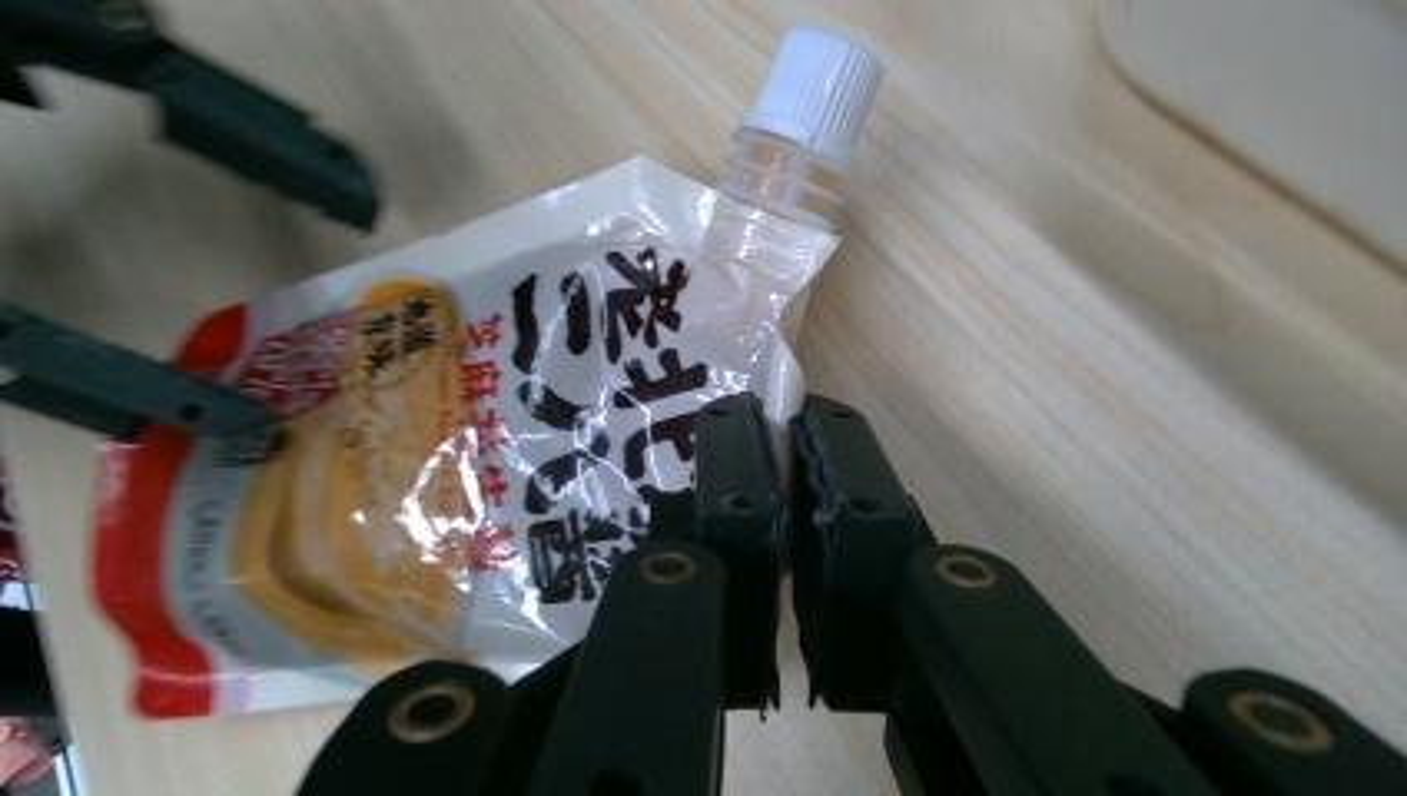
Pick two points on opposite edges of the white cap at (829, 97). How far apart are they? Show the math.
True size ≈ 1.7 cm
Edge pixels: (770, 70), (864, 113)
Apparent size = sqrt((864 - 770)^2 + (113 - 70)^2) = 103 px
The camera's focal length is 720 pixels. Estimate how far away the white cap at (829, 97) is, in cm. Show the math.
Distance from the camera = focal length * true size / apparent size = 720 * 1.7 / 103 = 11.9 cm
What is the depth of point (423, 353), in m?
0.137
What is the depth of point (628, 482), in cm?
11.2
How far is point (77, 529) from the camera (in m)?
0.185
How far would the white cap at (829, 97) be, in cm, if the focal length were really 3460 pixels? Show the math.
Distance from the camera = focal length * true size / apparent size = 3460 * 1.7 / 103 = 57.1 cm
